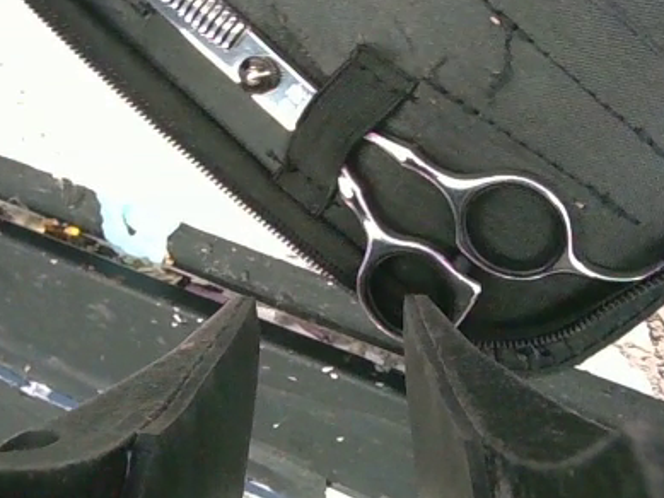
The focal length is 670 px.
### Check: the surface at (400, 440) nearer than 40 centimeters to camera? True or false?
True

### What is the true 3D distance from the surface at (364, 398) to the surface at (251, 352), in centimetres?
7.2 centimeters

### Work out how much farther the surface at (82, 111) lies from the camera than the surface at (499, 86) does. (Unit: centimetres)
5.0 centimeters

